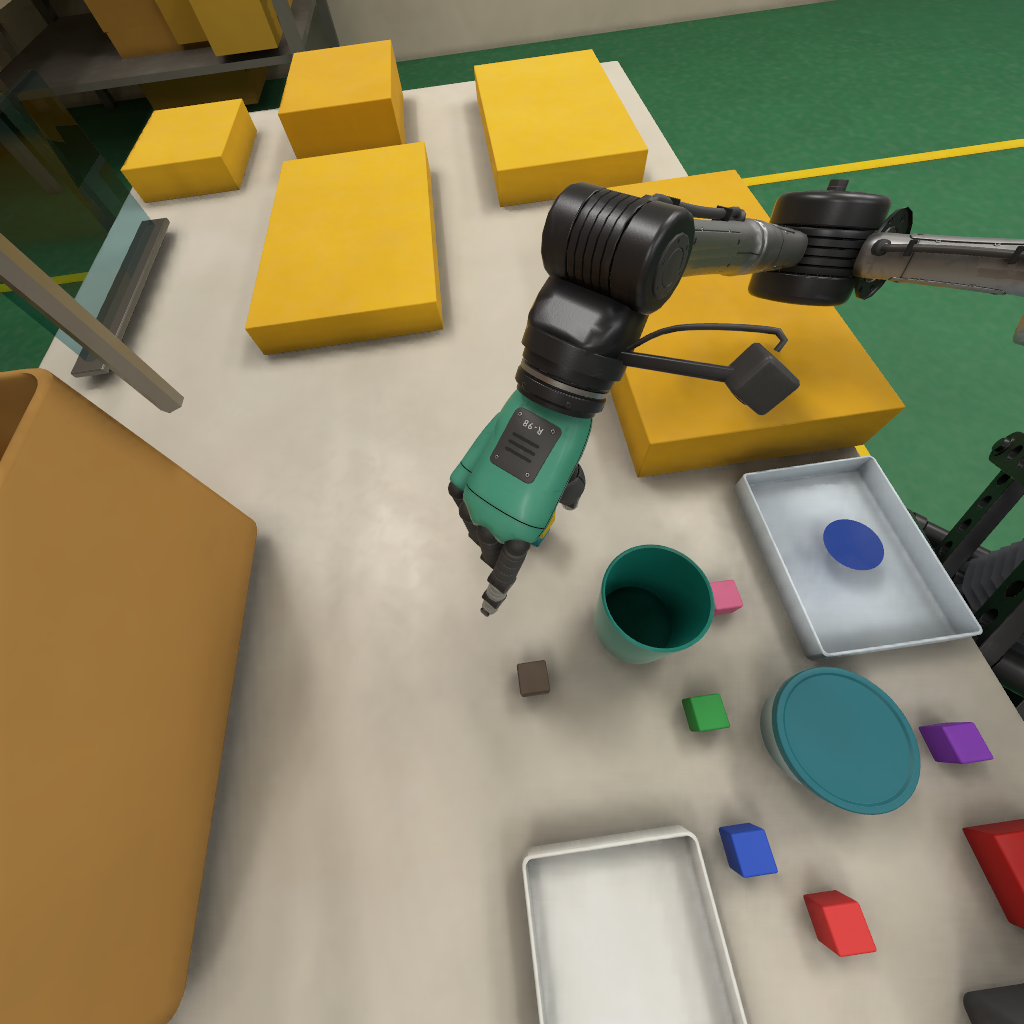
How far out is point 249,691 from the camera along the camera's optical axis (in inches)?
17.17

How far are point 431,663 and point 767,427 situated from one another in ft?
1.425

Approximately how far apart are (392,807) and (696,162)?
3.081 meters

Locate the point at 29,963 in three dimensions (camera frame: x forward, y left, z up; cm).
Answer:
(23.0, 26.0, -24.3)

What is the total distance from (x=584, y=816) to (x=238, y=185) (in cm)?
124.9

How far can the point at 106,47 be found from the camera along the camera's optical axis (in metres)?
2.443

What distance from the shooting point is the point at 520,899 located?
34.9 centimetres

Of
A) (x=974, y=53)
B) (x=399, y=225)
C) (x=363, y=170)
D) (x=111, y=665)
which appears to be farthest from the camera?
(x=974, y=53)

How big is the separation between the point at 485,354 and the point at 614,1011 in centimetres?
68.9

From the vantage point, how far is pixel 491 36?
312.5 centimetres

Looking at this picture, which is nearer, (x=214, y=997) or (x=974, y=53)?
(x=214, y=997)

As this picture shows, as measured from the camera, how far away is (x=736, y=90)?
2645 millimetres

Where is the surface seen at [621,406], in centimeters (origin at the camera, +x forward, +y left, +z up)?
(54.2, -13.9, 13.4)

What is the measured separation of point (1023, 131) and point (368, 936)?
4108 millimetres

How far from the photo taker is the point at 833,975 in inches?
12.53

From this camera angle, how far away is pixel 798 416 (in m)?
0.463

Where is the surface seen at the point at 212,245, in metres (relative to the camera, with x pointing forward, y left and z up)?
(0.807, 0.565, 0.503)

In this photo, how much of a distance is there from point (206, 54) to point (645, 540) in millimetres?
3557

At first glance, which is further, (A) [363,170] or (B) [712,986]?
(A) [363,170]

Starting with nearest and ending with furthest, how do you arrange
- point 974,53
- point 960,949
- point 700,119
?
point 960,949 < point 700,119 < point 974,53

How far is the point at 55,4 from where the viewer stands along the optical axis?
2.747 metres

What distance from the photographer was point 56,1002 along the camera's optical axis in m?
0.240

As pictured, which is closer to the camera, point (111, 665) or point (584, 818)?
point (111, 665)
